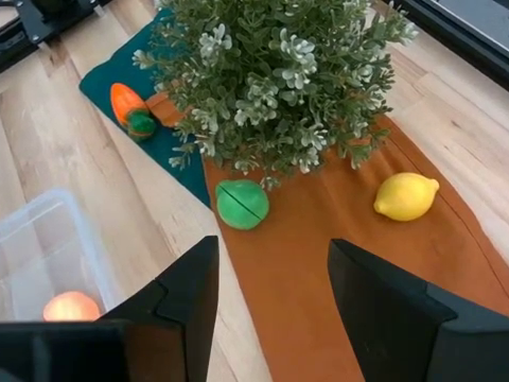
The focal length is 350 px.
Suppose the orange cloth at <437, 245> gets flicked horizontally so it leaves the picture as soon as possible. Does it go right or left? right
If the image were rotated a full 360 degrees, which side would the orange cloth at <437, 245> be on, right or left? right
